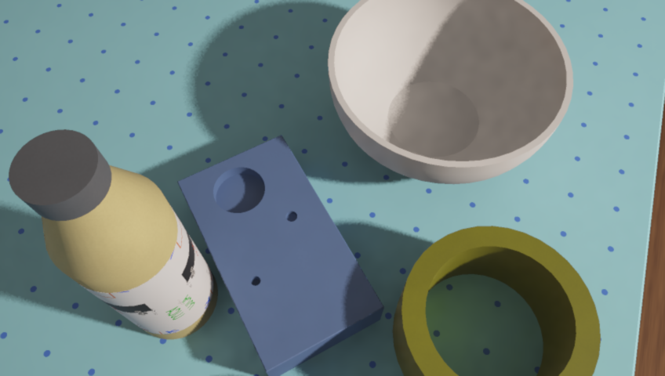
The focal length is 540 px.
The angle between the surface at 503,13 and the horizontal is 84°.
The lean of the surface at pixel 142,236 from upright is 22°.
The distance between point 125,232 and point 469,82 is 27 cm.
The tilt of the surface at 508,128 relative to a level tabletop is 40°.
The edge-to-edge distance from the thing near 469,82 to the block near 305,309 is 4 cm.
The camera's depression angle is 63°.
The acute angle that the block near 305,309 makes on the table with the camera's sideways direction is 61°.
